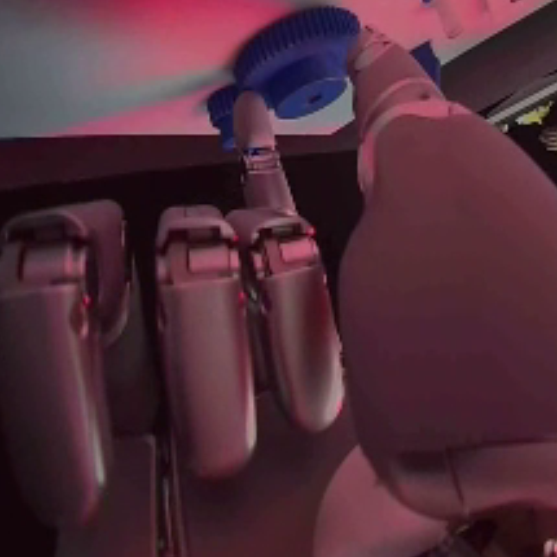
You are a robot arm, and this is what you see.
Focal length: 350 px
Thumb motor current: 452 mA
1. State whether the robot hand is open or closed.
Partly closed, in a pinch
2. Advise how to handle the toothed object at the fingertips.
Hold it lightly by its rim with the thumb and finger so the teeth aren't damaged.
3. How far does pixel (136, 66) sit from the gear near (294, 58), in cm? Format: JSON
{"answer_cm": 6.1}
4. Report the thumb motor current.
The thumb motor current is 452 mA.
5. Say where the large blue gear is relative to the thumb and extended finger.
Between their tips
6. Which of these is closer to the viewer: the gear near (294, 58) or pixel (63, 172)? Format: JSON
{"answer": "gear near (294, 58)"}
